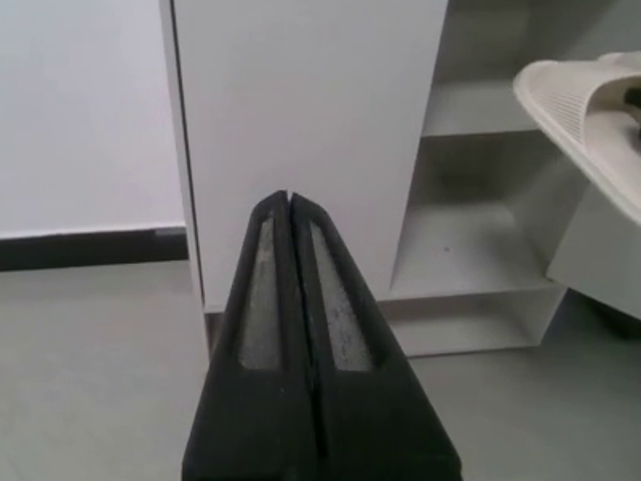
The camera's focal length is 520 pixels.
Guess how far the spot at (x=414, y=23) is from the lens.
(A) 10 inches (B) 18 inches (C) 5 inches
B
I want to know how far the spot at (x=512, y=146) is from the camera.
(A) 20 inches (B) 14 inches (C) 30 inches (D) 45 inches
C
Which one is deeper in the image, the spot at (x=469, y=194) or the spot at (x=56, y=363)?
(A) the spot at (x=56, y=363) (B) the spot at (x=469, y=194)
B
